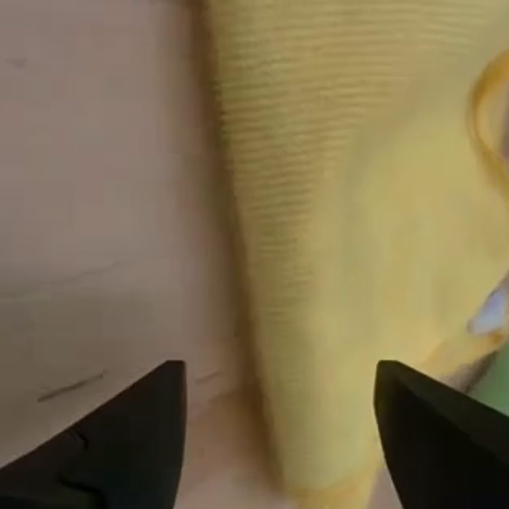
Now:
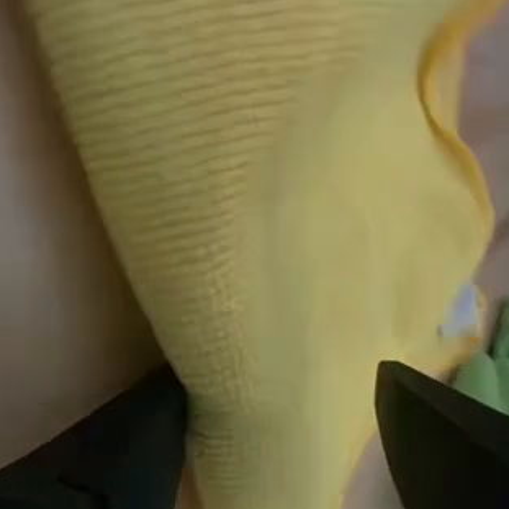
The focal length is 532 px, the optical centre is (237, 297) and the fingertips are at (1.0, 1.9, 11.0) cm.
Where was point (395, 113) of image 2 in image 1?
[446, 135]
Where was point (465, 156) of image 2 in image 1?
[504, 171]
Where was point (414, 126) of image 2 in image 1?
[462, 146]
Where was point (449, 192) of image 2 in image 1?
[487, 203]
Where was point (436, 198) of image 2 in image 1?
[475, 209]
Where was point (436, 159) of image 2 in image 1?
[478, 174]
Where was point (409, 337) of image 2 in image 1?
[444, 330]
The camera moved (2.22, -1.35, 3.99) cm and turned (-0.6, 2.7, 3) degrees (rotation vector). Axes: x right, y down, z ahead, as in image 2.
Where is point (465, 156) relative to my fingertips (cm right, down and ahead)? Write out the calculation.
Same point in image 1: (504, 171)
Lens distortion: too large to triangulate
Depth: about 17.4 cm
Right of the camera = (x - centre x) * depth / focal length = (465 - 237) * 17.4 / 532 = 7.5 cm
Down from the camera = (y - centre y) * depth / focal length = (156 - 297) * 17.4 / 532 = -4.6 cm
From the fingertips = (right, down, depth) - fingertips = (7.5, -4.6, 17.4) - (1.0, 1.9, 11.0) = (6.5, -6.5, 6.4) cm
Between the fingers? no
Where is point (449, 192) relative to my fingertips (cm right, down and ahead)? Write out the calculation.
Same point in image 1: (487, 203)
Lens distortion: too large to triangulate
Depth: about 17.0 cm
Right of the camera = (x - centre x) * depth / focal length = (449 - 237) * 17.0 / 532 = 6.8 cm
Down from the camera = (y - centre y) * depth / focal length = (192 - 297) * 17.0 / 532 = -3.4 cm
From the fingertips = (right, down, depth) - fingertips = (6.8, -3.4, 17.0) - (1.0, 1.9, 11.0) = (5.8, -5.3, 6.0) cm
Between the fingers? no
